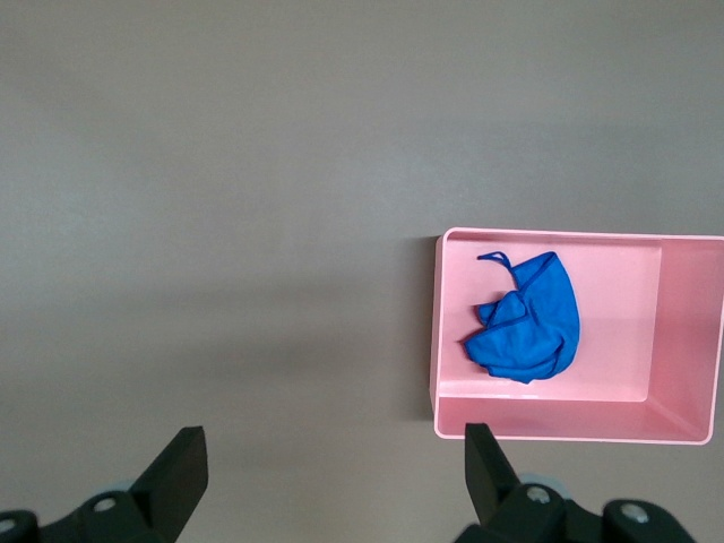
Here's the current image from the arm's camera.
the bright blue fabric wad left-right relation to gripper:
right
